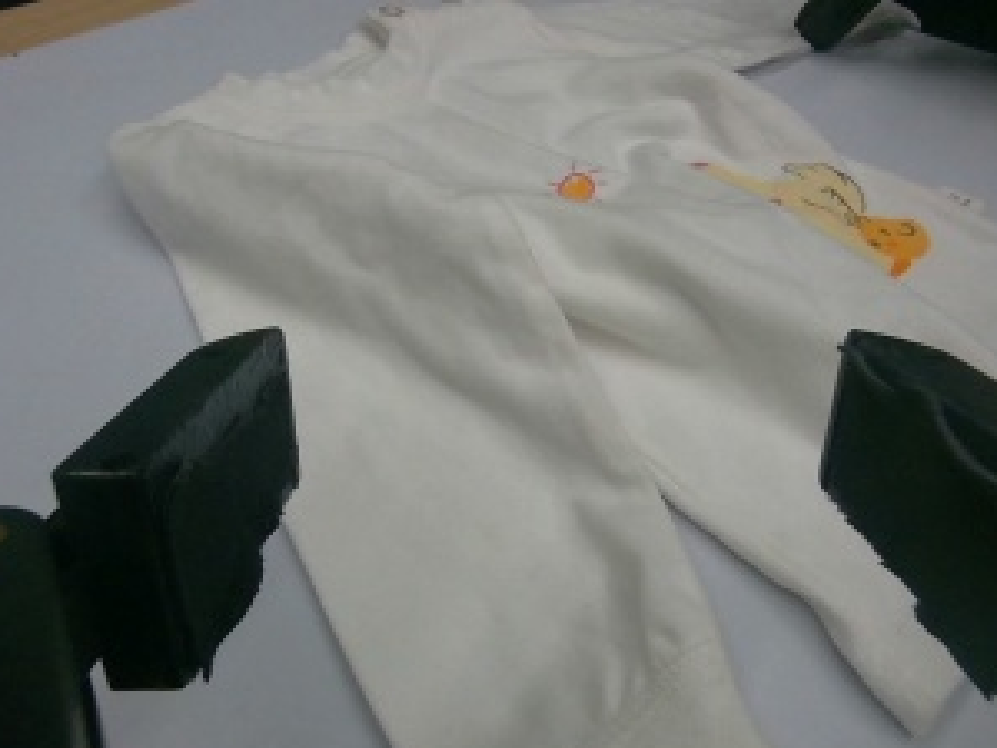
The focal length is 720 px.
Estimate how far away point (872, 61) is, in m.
0.42
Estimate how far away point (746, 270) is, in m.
0.22
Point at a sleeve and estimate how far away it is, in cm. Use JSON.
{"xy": [503, 550], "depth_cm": 18.0}
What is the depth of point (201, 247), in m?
0.24
